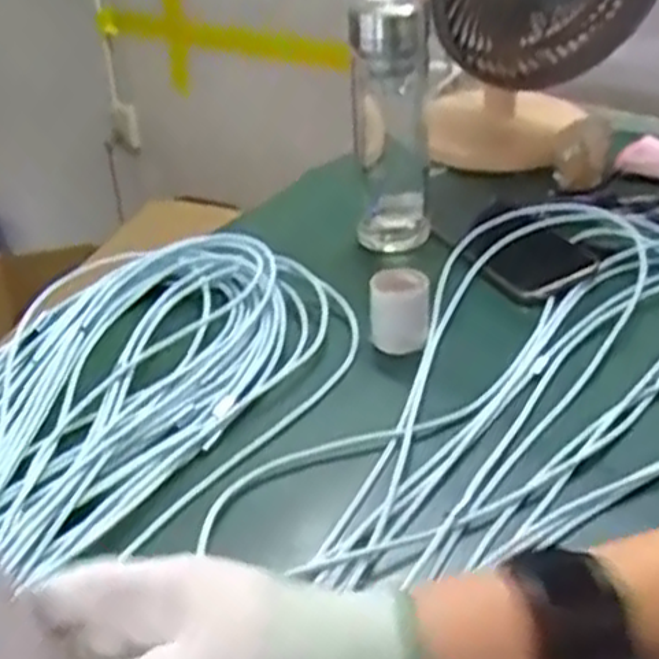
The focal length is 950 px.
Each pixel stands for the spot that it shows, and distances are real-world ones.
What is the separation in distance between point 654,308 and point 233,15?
108.0cm

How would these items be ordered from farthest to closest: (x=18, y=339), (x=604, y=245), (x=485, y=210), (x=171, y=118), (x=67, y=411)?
(x=171, y=118) → (x=485, y=210) → (x=604, y=245) → (x=18, y=339) → (x=67, y=411)

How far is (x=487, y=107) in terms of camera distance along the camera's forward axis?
3.235 ft

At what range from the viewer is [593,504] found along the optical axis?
56.7 centimetres

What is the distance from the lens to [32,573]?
539mm

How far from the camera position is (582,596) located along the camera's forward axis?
1.073 ft

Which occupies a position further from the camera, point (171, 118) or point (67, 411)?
point (171, 118)

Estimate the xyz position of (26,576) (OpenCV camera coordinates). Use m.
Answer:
(-0.174, 0.142, 0.537)

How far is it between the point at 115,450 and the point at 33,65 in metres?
1.565

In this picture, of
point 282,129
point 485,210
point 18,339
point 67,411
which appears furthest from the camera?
point 282,129

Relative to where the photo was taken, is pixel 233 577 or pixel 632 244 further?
pixel 632 244

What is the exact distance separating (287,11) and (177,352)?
97.7 cm

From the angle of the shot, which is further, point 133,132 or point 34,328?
point 133,132

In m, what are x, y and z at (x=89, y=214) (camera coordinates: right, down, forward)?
(-0.529, -0.254, 2.093)

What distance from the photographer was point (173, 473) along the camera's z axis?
2.014 ft

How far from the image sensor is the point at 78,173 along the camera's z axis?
2.039m

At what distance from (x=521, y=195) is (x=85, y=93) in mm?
1229

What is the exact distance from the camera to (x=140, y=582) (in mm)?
333

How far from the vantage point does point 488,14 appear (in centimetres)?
96.6

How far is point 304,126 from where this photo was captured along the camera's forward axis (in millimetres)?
1575

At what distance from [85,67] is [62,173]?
0.273 meters

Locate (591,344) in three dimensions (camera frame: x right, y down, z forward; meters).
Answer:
(0.197, 0.012, 0.722)

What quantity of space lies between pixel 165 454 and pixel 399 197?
366mm
